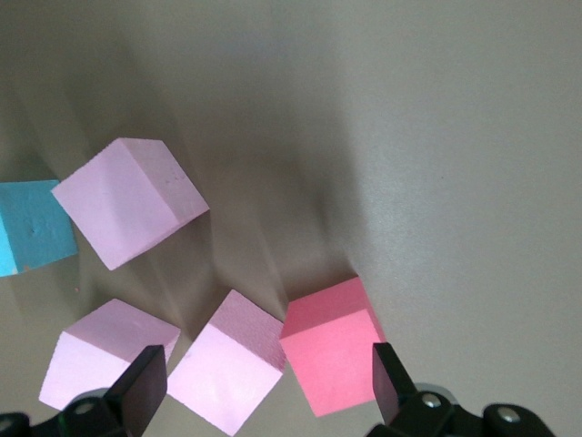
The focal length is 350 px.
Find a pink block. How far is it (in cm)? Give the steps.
Pixel: (130, 198)
Opposite edges: (82, 231), (177, 163)
Size in pixels = √((177 - 82)² + (231 - 163)²) = 117 px
True size ≈ 7.8 cm
Depth = focal length × true size / size in pixels = 350 × 7.8 / 117 = 23.3 cm
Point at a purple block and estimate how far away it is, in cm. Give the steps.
Pixel: (233, 364)
Opposite edges: (197, 338), (270, 390)
Size in pixels = √((270 - 197)² + (390 - 338)²) = 90 px
True size ≈ 5.8 cm
Depth = focal length × true size / size in pixels = 350 × 5.8 / 90 = 22.6 cm
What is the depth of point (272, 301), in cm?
27.7
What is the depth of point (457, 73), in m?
0.236
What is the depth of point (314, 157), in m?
0.255
